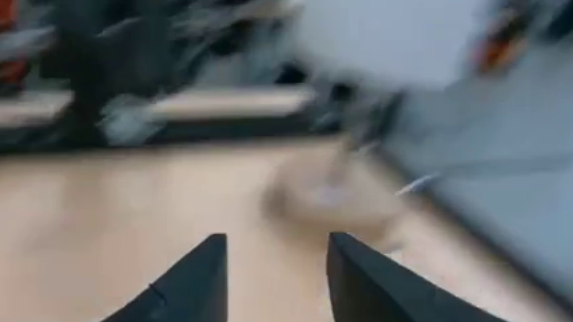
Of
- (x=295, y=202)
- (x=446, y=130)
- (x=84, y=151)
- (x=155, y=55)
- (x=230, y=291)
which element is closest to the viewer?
(x=155, y=55)

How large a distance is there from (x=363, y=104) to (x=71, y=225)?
303 mm

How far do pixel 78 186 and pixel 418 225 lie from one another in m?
0.370

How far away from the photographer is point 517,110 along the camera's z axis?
3.627 metres

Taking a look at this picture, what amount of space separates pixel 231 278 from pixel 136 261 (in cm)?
8.4

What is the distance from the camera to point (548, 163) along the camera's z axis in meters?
2.835

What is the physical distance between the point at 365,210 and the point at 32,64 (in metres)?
0.317

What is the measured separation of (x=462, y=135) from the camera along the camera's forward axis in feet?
9.915

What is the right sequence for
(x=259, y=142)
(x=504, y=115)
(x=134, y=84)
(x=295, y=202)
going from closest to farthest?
(x=134, y=84), (x=295, y=202), (x=259, y=142), (x=504, y=115)

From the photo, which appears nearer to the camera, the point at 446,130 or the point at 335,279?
the point at 335,279

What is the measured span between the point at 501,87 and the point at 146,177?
13.836ft

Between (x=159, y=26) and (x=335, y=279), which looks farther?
(x=159, y=26)

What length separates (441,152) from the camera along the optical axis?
8.901 ft

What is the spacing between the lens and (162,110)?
606 millimetres

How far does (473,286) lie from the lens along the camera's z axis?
1.365ft

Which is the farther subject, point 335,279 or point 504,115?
point 504,115

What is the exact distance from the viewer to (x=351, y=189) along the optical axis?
46.8 centimetres

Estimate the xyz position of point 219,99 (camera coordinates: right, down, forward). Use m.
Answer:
(-0.107, -0.096, 0.682)

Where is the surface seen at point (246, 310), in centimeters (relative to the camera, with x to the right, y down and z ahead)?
(-3.2, 11.9, 33.9)

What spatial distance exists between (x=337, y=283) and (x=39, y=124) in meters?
0.519

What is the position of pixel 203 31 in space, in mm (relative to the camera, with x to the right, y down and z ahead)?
(-57, -88, 295)

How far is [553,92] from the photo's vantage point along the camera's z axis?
13.799ft

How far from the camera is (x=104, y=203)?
0.423m
